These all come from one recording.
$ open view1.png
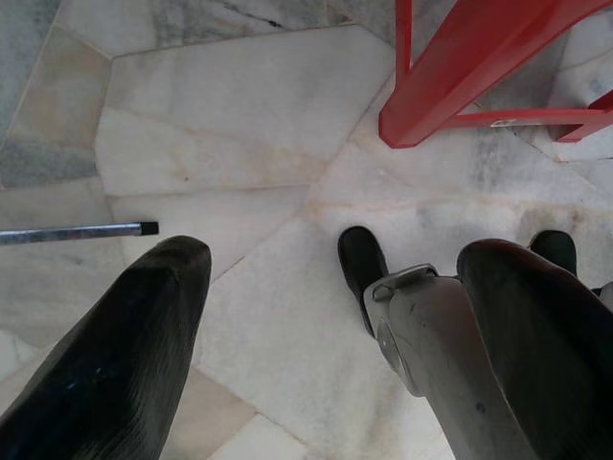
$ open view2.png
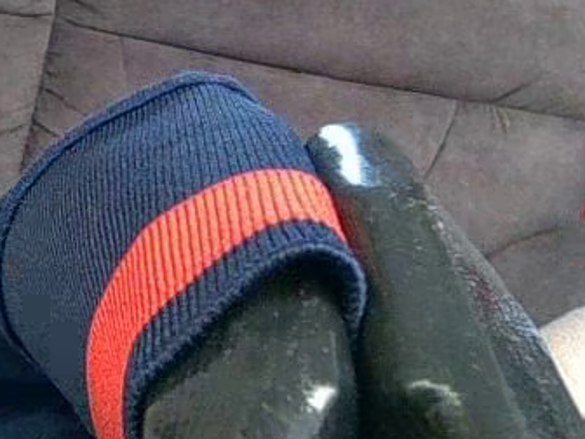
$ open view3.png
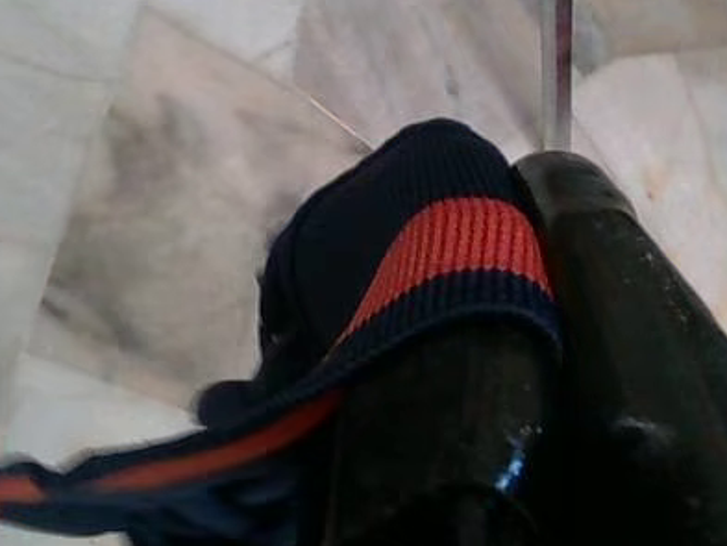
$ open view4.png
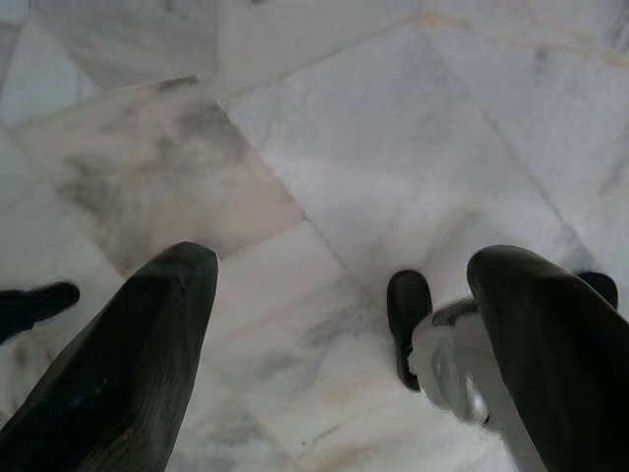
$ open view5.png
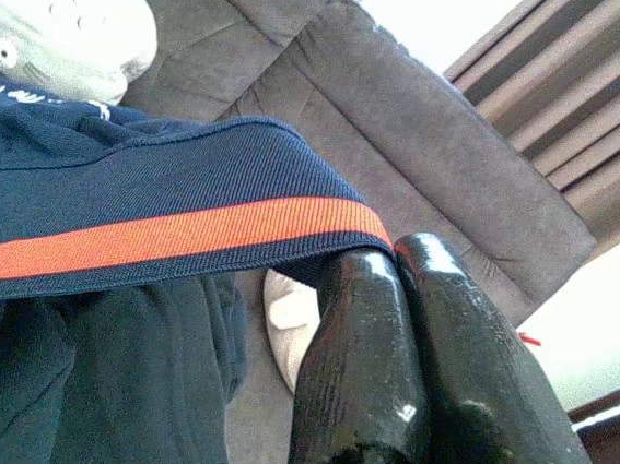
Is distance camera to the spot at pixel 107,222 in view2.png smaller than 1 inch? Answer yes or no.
no
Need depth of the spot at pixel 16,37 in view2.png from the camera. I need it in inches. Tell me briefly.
The spot at pixel 16,37 in view2.png sits about 35.1 inches away.
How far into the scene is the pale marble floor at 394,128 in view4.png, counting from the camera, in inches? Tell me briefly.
Depth: 24.6 inches.
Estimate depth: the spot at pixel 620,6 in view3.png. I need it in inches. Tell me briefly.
Estimated at 33.0 inches.
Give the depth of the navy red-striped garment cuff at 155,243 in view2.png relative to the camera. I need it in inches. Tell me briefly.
Depth: 2.6 inches.
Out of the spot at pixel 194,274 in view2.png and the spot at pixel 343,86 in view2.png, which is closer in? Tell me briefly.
Going with the spot at pixel 194,274 in view2.png.
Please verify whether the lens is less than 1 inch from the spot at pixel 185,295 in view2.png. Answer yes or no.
no
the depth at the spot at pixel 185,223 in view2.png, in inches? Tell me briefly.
Maybe 2.6 inches.
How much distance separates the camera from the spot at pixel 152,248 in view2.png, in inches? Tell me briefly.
Depth: 2.6 inches.
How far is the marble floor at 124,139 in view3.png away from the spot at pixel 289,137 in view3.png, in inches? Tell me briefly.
6.4 inches
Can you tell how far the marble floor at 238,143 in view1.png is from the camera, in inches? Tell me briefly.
Around 25.4 inches.
